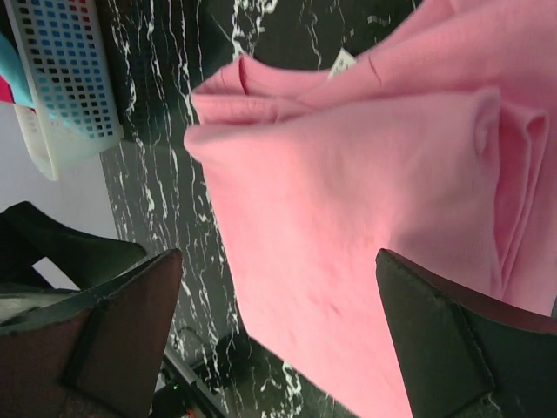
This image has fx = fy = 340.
Of the small white label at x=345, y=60 and the basket at x=72, y=125, the object with the larger distance to the gripper's fingertips is the basket.
In this photo, the way the pink t-shirt at x=419, y=154 must go, left or right, to reach the basket at x=72, y=125 is left.
Toward the pink t-shirt at x=419, y=154, the small white label must move in the image in this vertical direction: down.
